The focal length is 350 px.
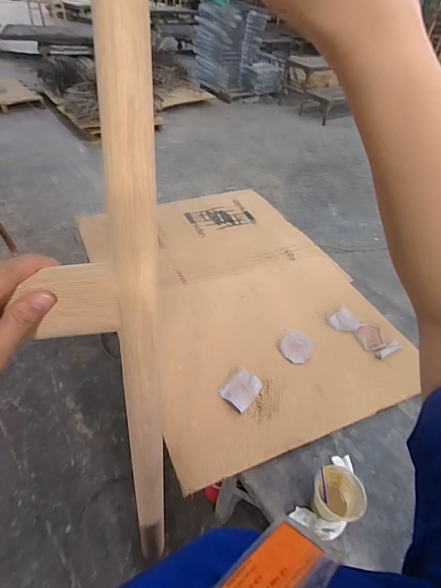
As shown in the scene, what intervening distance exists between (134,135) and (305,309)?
3.948ft

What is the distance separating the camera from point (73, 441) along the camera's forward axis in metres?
1.526

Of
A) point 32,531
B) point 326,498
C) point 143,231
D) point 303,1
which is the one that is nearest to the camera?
point 303,1

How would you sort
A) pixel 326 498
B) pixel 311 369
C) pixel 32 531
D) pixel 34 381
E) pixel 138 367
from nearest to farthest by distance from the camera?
pixel 138 367, pixel 326 498, pixel 311 369, pixel 32 531, pixel 34 381

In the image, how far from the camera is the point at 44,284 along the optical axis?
27.6cm

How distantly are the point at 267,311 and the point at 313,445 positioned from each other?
51.7cm

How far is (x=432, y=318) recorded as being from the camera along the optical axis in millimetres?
279

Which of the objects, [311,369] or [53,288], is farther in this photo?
[311,369]

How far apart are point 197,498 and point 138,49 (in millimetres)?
1548

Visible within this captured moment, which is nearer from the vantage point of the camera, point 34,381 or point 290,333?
point 290,333

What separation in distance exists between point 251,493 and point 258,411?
0.218 m

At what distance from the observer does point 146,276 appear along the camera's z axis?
0.279 meters

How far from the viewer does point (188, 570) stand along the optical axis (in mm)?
302

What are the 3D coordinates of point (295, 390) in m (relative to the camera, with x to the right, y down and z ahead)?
(0.236, 0.306, 1.092)

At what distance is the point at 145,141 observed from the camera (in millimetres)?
237

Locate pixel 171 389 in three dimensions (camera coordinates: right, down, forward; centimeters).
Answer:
(-14.7, 28.7, 103.7)

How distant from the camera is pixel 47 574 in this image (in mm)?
1201

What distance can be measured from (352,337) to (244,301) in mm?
421

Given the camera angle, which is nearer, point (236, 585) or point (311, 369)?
point (236, 585)

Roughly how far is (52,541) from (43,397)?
61.9 cm

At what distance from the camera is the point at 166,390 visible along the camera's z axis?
3.381ft

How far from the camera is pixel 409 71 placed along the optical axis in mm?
198

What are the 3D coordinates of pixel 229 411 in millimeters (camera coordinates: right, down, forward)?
(26, 343, 1011)
